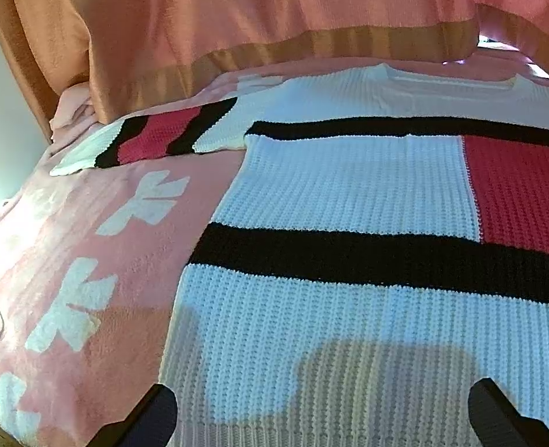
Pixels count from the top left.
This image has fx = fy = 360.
1. The surface at (132, 386) to the surface at (405, 276), how far? Round it.
0.21 m
2. The surface at (268, 2) to the surface at (447, 303), how far? Round it.
0.56 m
3. The surface at (333, 125) to the surface at (25, 221), how far? Round it.
0.49 m
4. Identify whichever of the surface at (132, 386) and the surface at (95, 42) lies farther from the camera.
the surface at (95, 42)
